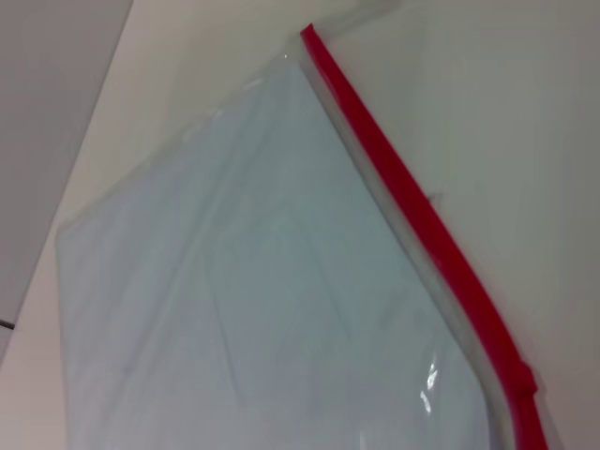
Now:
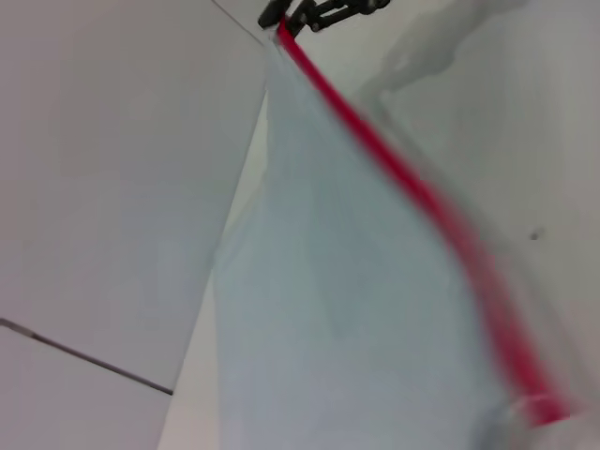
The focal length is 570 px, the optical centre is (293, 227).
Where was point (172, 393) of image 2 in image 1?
[13, 327]
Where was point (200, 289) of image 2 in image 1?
[50, 209]
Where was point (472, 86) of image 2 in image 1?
[378, 19]
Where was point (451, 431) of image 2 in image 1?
[331, 397]
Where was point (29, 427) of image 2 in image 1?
out of view
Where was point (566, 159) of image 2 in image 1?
[470, 119]
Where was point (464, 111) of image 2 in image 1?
[367, 46]
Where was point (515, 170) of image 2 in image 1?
[416, 122]
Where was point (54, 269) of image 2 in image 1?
out of view
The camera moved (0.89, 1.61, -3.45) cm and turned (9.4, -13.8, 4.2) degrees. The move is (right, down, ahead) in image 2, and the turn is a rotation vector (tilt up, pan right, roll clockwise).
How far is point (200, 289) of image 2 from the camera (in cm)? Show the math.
In image 1: (50, 209)
Lens distortion: small
With the camera's turn undone = (50, 209) rotated by (-9.4, 13.8, -4.2) degrees = (201, 313)
Parallax in y = 313 − 289 = 24 px
Pixels from centre = 313 − 227 = 86 px
Depth = (focal length × move down − pixels from centre × move ahead) ÷ parallax = (570 × 1.61 − 86 × (-3.45)) ÷ 24 = (917.7 − (-296.7)) ÷ 24 = 1214.4 ÷ 24 = 50.6 cm
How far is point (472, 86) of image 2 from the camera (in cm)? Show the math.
In image 1: (378, 19)
Lens distortion: small
With the camera's turn undone = (378, 19) rotated by (-9.4, 13.8, -4.2) degrees = (506, 100)
Parallax in x = 506 − 472 = 34 px
Pixels from centre = 506 − 293 = 213 px
Depth = (focal length × move right − pixels from centre × move ahead) ÷ parallax = (570 × 0.89 − 213 × (-3.45)) ÷ 34 = (507.3 − (-734.85)) ÷ 34 = 1242.15 ÷ 34 = 36.5 cm
